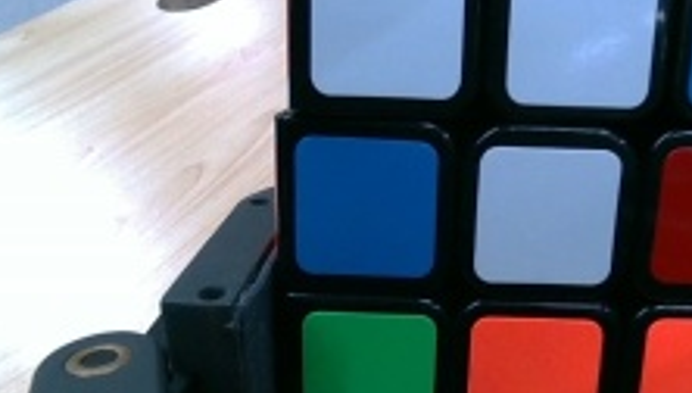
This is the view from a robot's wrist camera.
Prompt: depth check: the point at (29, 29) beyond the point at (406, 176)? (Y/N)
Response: Y

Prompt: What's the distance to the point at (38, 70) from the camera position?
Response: 433 mm

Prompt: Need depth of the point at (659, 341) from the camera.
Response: 77 mm

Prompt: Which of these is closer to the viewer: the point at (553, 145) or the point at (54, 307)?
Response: the point at (553, 145)

